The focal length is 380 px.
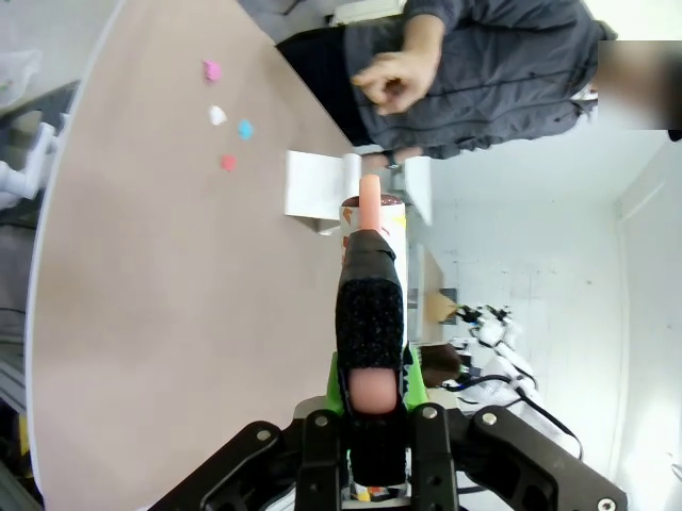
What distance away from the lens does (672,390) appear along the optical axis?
7.297 feet

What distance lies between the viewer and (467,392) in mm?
1272

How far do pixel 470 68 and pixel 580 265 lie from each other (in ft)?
12.207

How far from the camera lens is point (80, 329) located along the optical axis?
0.248 meters

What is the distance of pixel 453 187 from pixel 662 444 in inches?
133.86

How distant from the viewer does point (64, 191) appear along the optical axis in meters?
0.232

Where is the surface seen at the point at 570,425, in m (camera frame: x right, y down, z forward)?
(2.346, 1.590, 3.388)

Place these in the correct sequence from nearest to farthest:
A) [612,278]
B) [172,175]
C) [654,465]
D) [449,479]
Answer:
[449,479]
[172,175]
[654,465]
[612,278]

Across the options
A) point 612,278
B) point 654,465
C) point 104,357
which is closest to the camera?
point 104,357

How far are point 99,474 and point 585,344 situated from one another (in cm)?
426.1

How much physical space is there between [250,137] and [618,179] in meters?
3.792

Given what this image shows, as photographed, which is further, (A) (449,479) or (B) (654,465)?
(B) (654,465)

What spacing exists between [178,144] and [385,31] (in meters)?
0.574

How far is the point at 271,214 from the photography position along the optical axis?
0.520 m

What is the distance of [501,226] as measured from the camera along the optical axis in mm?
4048

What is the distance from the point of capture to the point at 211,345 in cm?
40.2

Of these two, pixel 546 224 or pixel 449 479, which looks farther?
pixel 546 224

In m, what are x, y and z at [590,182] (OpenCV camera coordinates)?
(2.426, -0.927, 3.256)

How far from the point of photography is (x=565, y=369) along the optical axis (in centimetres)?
353.1

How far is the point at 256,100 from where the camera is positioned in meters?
0.477

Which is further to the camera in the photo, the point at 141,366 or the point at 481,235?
the point at 481,235

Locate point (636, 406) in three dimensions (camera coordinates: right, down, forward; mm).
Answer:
(2834, 1291, 2879)

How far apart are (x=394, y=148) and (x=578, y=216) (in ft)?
11.981
